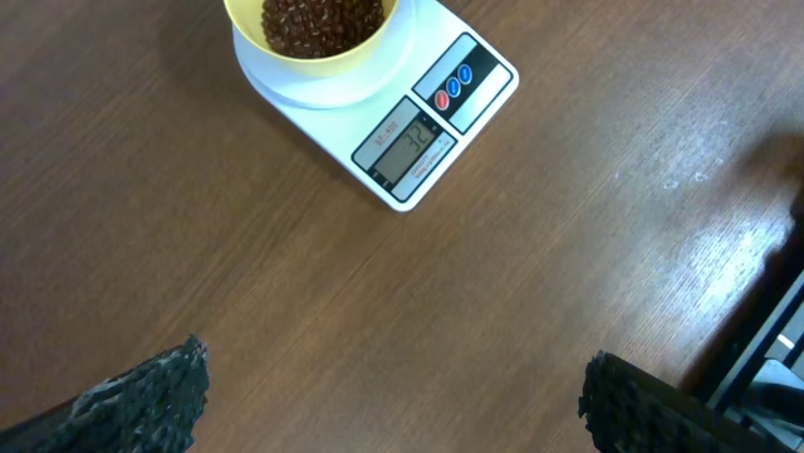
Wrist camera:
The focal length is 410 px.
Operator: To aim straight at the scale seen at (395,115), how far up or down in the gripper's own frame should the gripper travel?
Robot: up by 1.0 centimeters
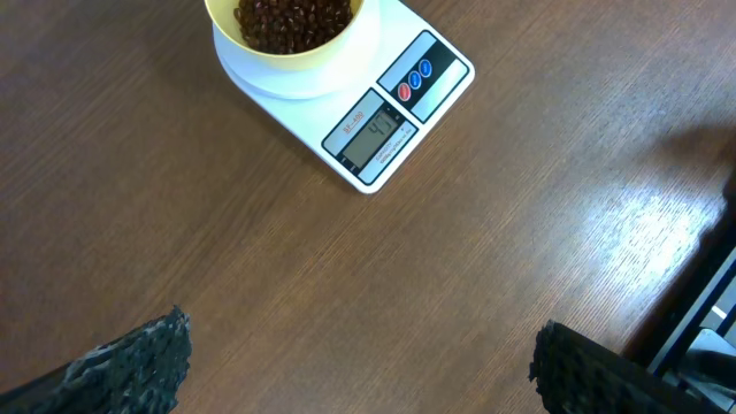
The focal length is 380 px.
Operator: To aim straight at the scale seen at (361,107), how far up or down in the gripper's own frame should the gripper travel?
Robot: up by 0.9 centimeters
